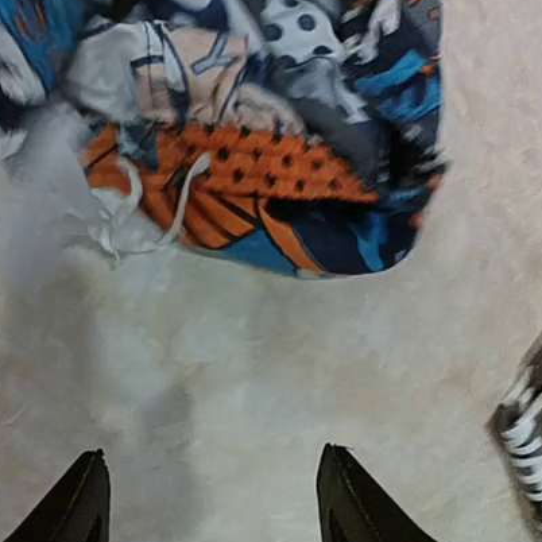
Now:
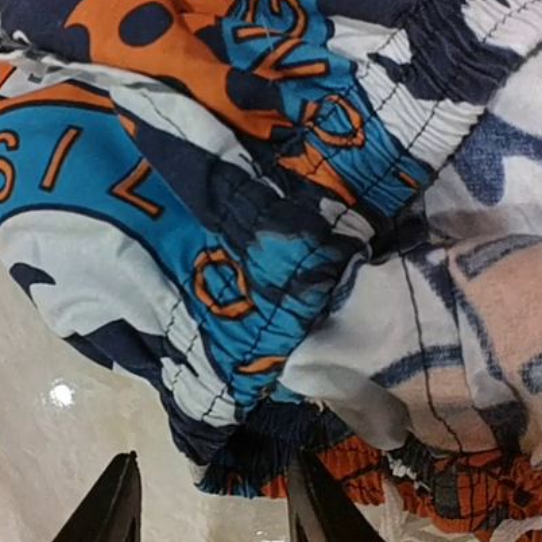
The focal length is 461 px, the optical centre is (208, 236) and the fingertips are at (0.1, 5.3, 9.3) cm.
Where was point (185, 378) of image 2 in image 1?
[16, 81]
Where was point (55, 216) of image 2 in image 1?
out of view
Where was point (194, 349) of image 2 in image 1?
[16, 64]
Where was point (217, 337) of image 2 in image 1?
[32, 56]
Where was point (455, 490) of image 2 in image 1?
[155, 150]
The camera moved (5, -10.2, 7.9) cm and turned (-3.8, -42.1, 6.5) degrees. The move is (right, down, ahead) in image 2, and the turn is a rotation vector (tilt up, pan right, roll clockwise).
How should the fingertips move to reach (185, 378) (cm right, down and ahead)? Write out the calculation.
Match in image 1: (16, 81)
Lens distortion: large, but it has little effect on this depth
Corrected for the turn = (16, 81) rotated by (3.8, 42.1, -6.5) degrees = (352, 54)
Parallax in y = 54 - 378 = -324 px
Pixels from centre = 54 - 236 = -182 px
Depth = (focal length * move down - pixels from centre * move ahead) / parallax = (461 * (-10.2) - (-182) * 7.9) / (-324) = (-4702.2 - (-1437.8)) / (-324) = -3264.4 / (-324) = 10.1 cm
Right of the camera = (x - centre x) * depth / focal length = (185 - 208) * 10.1 / 461 = -0.5 cm
Down from the camera = (y - centre y) * depth / focal length = (378 - 236) * 10.1 / 461 = 3.1 cm
Offset = (right, down, depth) - fingertips = (-0.5, 3.1, 10.1) - (0.1, 5.3, 9.3) = (-0.6, -2.2, 0.8) cm
Would the fingertips close on that exact spot? no
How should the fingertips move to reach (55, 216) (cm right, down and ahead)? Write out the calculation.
Match in image 1: out of view, so can't triangulate
Depth ≈ 10.9 cm
Right of the camera = (x - centre x) * depth / focal length = (55 - 208) * 10.9 / 461 = -3.6 cm
Down from the camera = (y - centre y) * depth / focal length = (216 - 236) * 10.9 / 461 = -0.5 cm
Offset = (right, down, depth) - fingertips = (-3.6, -0.5, 10.9) - (0.1, 5.3, 9.3) = (-3.7, -5.8, 1.6) cm
Would the fingertips close on that exact spot? no
